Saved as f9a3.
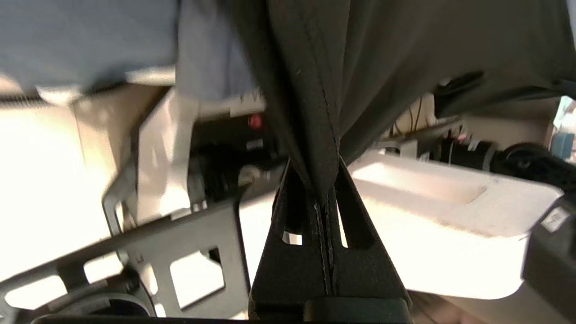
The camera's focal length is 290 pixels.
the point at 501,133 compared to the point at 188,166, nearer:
point at 188,166
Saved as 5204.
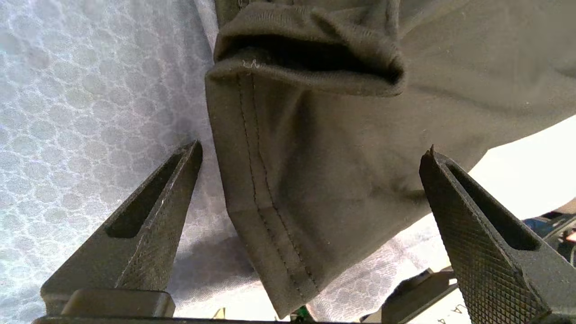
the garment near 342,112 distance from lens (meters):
0.13
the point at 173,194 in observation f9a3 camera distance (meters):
0.54
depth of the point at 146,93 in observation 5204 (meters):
0.11
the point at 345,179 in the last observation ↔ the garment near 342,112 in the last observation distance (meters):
0.03
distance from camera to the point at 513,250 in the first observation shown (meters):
0.22
